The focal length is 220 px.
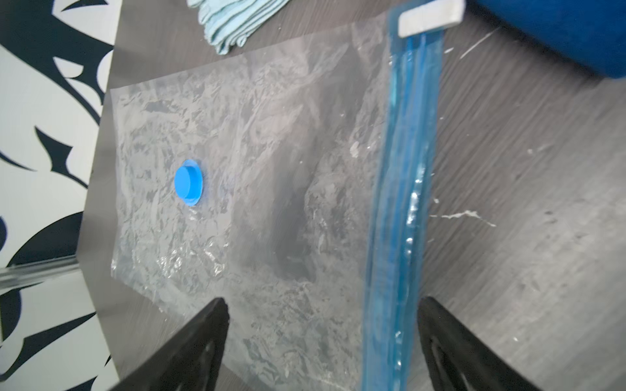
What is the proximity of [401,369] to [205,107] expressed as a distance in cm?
29.3

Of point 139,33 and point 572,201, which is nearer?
point 572,201

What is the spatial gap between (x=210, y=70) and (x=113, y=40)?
367mm

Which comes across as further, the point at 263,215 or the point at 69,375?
the point at 69,375

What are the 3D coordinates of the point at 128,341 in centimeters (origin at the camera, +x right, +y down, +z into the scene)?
(-33.0, 25.0, 37.9)

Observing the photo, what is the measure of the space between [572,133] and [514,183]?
3.1 cm

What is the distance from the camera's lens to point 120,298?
1.304 feet

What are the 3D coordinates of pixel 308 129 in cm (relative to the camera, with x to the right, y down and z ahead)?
(-0.9, -4.5, 18.1)

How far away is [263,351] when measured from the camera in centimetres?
21.4

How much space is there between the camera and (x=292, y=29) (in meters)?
0.189

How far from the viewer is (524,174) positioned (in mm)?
114

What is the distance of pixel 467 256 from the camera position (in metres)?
0.127

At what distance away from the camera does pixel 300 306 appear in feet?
0.620

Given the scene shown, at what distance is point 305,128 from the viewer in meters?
0.182

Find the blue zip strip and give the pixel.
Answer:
[406,186]

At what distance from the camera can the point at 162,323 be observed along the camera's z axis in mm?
317

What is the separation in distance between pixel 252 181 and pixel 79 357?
0.640 meters

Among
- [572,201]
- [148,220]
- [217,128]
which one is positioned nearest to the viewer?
[572,201]
